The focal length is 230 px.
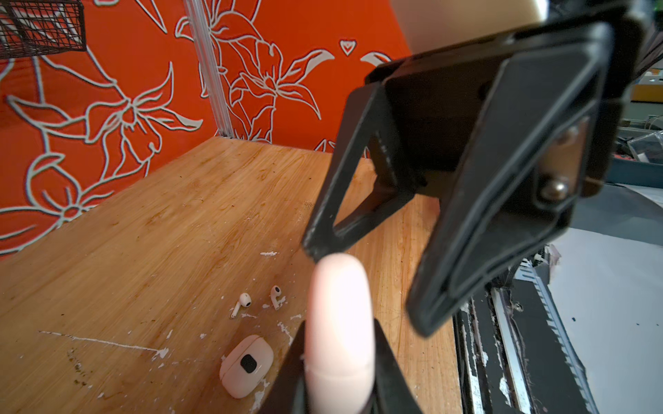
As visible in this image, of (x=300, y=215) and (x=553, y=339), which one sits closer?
(x=553, y=339)

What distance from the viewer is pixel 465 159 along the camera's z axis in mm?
79

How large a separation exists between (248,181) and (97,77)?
354mm

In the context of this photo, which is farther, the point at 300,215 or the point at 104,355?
the point at 300,215

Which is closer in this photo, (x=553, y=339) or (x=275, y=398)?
(x=275, y=398)

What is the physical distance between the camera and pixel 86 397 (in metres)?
0.247

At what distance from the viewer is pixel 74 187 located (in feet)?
1.556

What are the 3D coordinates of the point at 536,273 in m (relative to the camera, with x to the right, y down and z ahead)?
(0.323, 0.111, 0.373)

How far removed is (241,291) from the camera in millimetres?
344

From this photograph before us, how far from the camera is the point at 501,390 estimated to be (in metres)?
0.258

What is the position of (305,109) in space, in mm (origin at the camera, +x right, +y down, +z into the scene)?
(-95, -272, 742)

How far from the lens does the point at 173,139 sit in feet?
2.193

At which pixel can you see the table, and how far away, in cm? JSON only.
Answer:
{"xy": [107, 251], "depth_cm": 40.0}

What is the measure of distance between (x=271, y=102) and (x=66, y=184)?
0.518m

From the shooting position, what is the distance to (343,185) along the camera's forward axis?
0.113 m

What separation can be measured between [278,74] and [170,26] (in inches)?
11.32

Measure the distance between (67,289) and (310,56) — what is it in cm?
67.5

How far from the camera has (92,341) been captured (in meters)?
0.290
